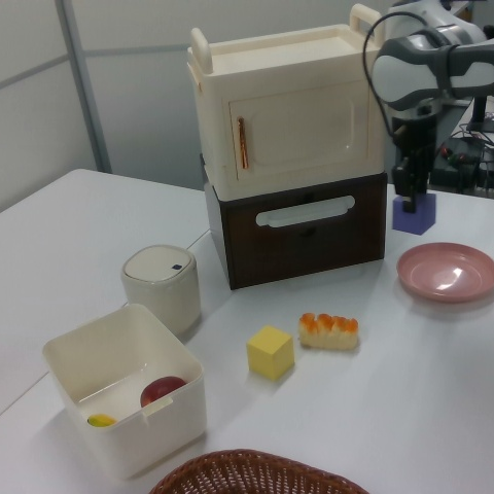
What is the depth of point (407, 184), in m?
1.076
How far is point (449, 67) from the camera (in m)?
0.809
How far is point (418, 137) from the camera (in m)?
1.053
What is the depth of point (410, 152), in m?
1.070
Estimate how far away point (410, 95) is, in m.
0.882
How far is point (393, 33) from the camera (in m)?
0.981
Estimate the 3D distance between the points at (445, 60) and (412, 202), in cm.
35.2
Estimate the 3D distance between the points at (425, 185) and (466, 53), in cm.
39.9
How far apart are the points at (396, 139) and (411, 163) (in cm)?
4.8
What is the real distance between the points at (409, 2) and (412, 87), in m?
0.175
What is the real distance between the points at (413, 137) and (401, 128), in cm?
2.5
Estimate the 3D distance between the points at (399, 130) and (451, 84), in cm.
24.5
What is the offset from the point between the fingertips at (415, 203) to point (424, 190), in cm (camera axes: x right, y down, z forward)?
1.9, -2.3, 0.6
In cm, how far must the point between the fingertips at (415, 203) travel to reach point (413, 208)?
3.3
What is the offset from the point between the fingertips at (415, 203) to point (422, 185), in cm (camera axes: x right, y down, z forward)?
1.4, -3.3, 0.3
